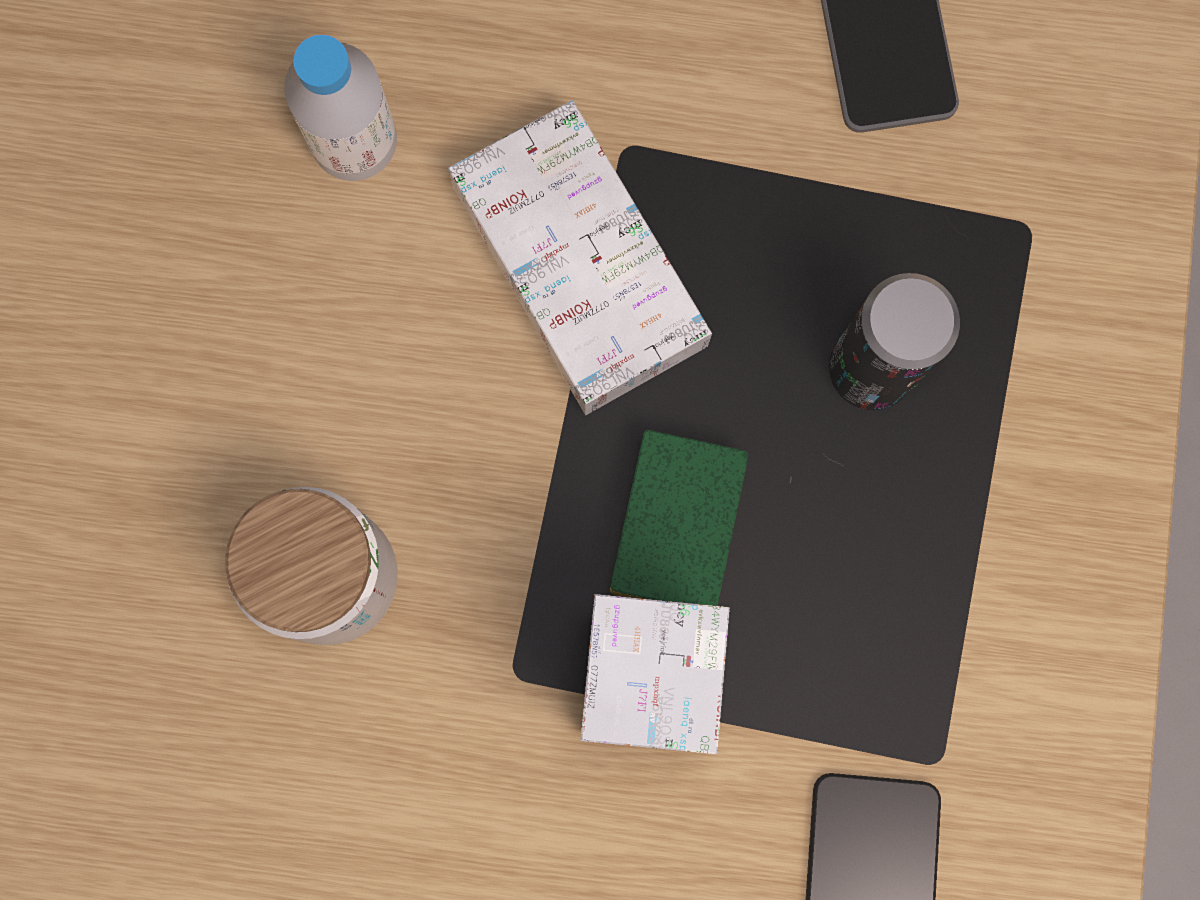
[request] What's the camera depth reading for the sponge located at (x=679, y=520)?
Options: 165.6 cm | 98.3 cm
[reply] 98.3 cm
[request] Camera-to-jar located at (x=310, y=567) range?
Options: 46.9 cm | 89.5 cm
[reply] 89.5 cm
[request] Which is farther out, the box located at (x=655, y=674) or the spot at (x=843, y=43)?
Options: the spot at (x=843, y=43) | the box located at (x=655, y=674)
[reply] the spot at (x=843, y=43)
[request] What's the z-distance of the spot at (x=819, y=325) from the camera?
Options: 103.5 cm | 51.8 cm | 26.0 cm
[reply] 103.5 cm
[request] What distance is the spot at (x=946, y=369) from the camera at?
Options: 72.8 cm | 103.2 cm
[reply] 103.2 cm
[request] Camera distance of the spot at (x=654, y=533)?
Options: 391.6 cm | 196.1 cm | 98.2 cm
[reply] 98.2 cm
